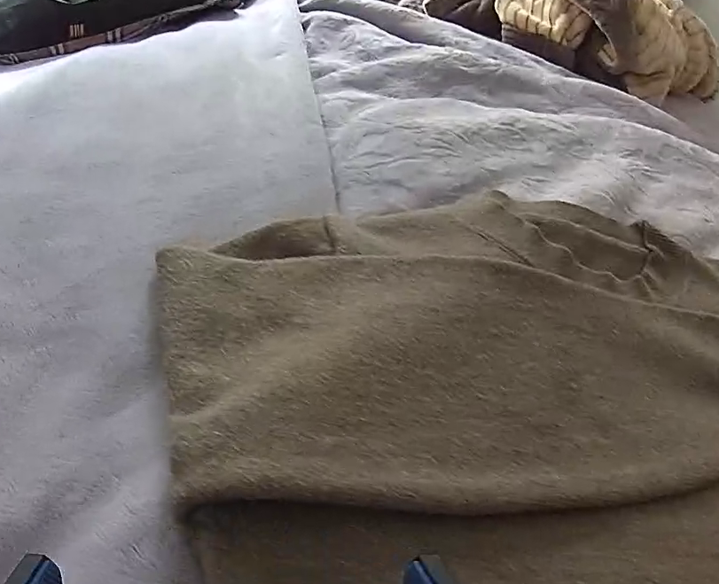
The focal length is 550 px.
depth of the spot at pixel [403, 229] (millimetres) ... 305
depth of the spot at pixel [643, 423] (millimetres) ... 227
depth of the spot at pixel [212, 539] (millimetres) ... 152
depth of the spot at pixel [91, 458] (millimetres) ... 175
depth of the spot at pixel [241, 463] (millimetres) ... 167
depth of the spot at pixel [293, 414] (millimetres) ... 188
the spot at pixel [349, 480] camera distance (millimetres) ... 173
